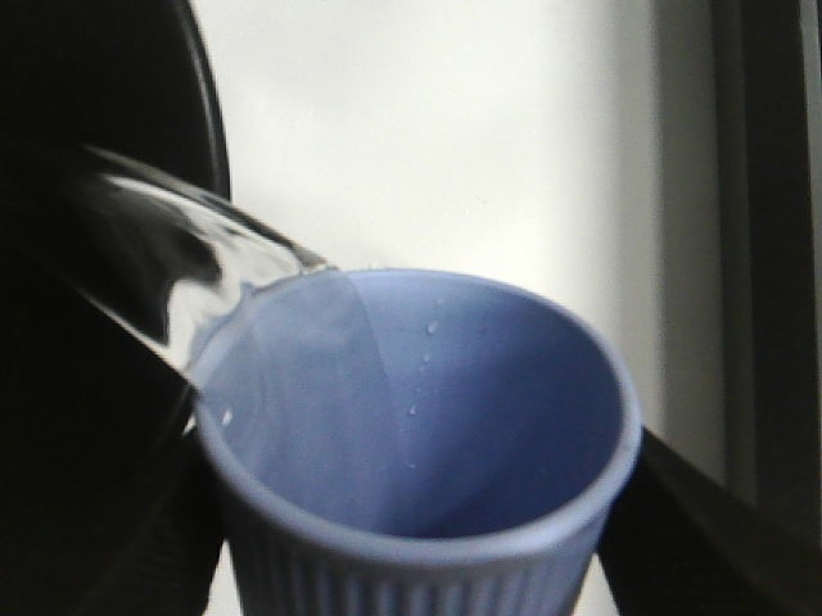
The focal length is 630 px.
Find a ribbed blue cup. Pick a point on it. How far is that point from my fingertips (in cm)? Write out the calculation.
Where the fingertips would meet: at (419, 465), depth ≈ 11.7 cm
Ribbed blue cup: at (452, 501), depth ≈ 15.2 cm
Ahead = object depth − fingertip depth = 15.2 − 11.7 = 3.5 cm
Right of the fingertips ≈ 0.8 cm
Down from the fingertips ≈ 1.8 cm
Straight-line distance = √(ahead² + right² + down²) = √(3.5² + 0.8² + 1.8²) = 4.0 cm
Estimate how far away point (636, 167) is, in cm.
32.2
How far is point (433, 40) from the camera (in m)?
0.354
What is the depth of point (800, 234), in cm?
23.6
